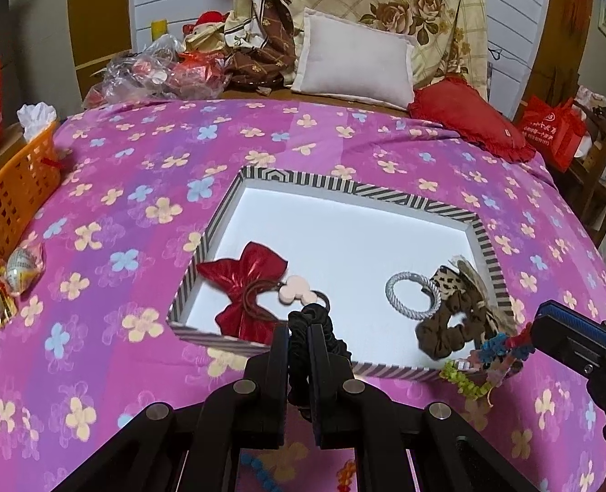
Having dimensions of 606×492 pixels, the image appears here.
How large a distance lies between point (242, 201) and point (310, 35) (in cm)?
80.0

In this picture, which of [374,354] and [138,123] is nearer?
[374,354]

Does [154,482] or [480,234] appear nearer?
[154,482]

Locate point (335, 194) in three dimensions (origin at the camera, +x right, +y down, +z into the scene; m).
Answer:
(0.041, -0.067, 0.356)

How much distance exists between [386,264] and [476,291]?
10.5cm

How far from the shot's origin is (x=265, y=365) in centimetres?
8.9

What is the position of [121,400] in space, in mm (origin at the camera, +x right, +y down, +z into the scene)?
(-155, 129, 174)

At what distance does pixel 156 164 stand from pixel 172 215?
0.145m

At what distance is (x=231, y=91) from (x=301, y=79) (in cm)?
22.1

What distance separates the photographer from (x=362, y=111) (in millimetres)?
613

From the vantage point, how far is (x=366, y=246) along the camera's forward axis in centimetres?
31.7

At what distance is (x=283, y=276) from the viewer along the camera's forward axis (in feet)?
0.909

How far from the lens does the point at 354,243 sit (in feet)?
1.045

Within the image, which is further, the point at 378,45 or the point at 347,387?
the point at 378,45

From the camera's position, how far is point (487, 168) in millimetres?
539

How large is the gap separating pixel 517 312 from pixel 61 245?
0.603 meters

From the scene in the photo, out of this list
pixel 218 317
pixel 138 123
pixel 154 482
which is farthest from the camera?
pixel 138 123

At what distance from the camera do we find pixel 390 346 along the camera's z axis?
0.237 m

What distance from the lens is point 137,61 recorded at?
63.8 cm

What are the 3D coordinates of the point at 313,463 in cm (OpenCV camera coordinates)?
(0.9, 16.3, 16.5)

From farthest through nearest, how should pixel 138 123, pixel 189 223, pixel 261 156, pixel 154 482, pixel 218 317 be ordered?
pixel 138 123, pixel 261 156, pixel 189 223, pixel 218 317, pixel 154 482

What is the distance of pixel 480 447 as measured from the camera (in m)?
0.046

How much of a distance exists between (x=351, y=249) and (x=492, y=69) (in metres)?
1.262
